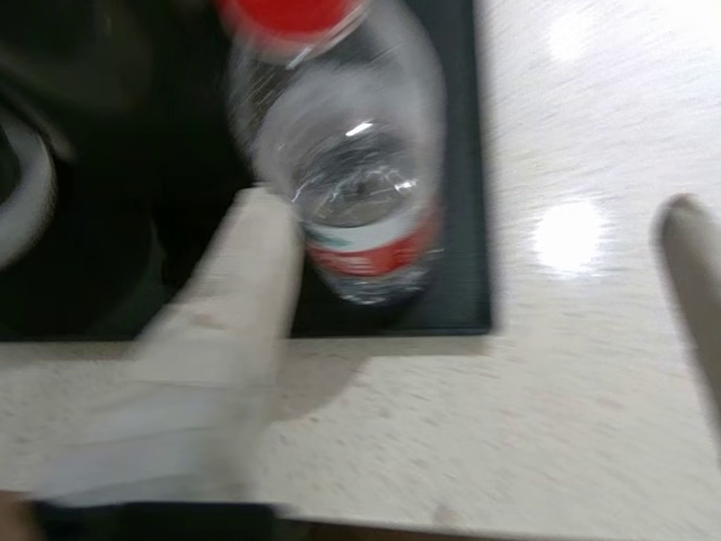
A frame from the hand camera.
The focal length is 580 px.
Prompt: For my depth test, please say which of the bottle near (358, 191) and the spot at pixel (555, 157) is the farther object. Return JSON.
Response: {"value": "spot at pixel (555, 157)"}

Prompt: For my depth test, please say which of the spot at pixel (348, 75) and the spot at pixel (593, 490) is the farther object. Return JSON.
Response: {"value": "spot at pixel (593, 490)"}

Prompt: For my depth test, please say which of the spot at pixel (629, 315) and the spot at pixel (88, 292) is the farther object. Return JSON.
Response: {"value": "spot at pixel (88, 292)"}

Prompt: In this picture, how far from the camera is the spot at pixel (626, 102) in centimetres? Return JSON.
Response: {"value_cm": 33.0}

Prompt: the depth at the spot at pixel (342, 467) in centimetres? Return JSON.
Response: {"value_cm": 29.4}

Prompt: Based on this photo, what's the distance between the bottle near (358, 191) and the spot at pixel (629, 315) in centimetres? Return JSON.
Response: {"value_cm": 18.6}

